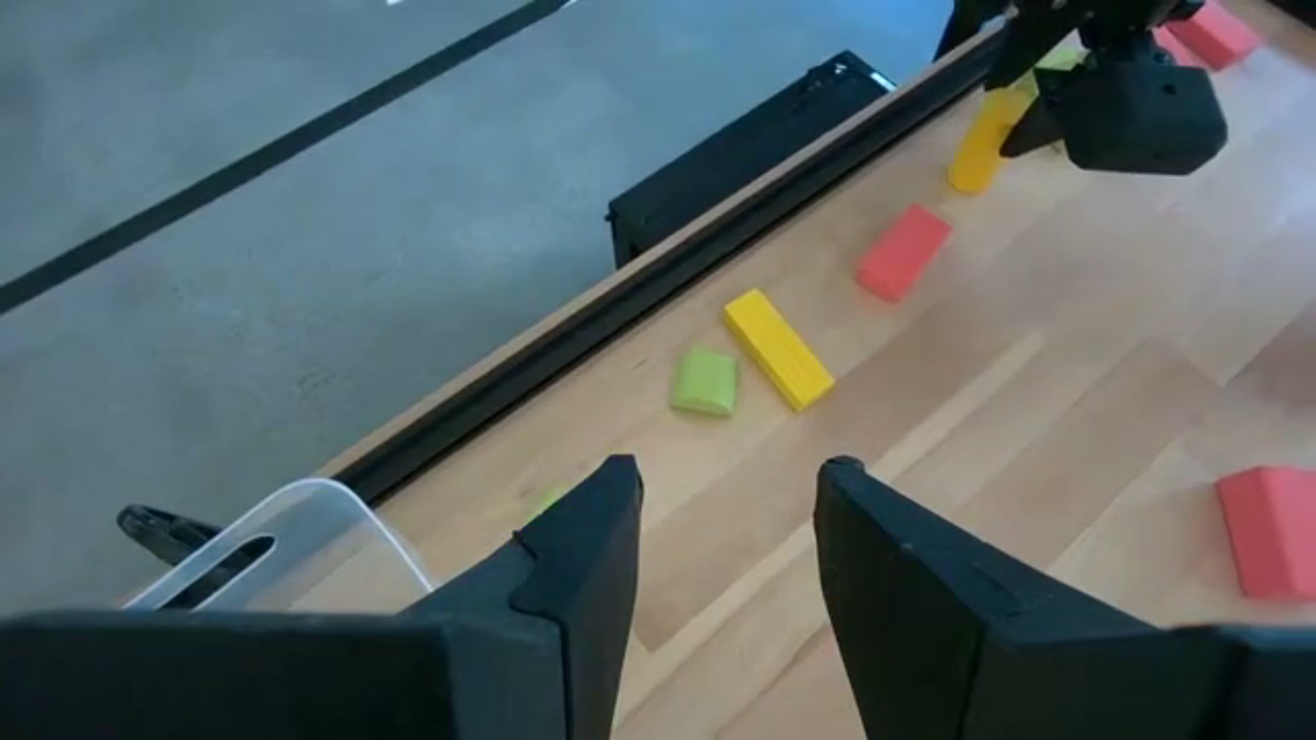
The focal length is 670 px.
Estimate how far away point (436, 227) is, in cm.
140.8
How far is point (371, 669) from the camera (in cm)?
3.5
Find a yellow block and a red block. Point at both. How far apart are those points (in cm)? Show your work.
Yellow block: pixel (774, 346), depth ≈ 37.5 cm
Red block: pixel (901, 253), depth ≈ 39.9 cm
Offset across the image ≈ 9.9 cm
Depth offset = 39.9 - 37.5 = 2.4 cm
Total distance = √(offset across the image² + depth offset²) = √(9.9² + 2.4²) = 10.2 cm
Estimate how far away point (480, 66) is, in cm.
161.3
